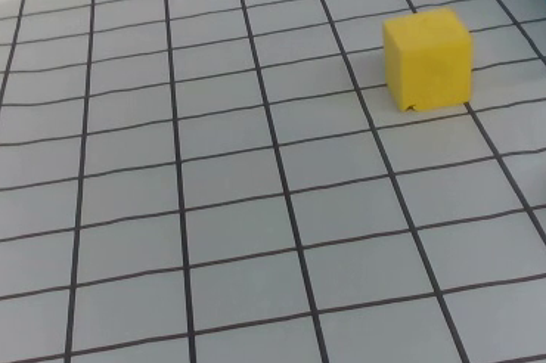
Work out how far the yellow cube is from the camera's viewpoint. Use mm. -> 448mm
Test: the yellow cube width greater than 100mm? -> no
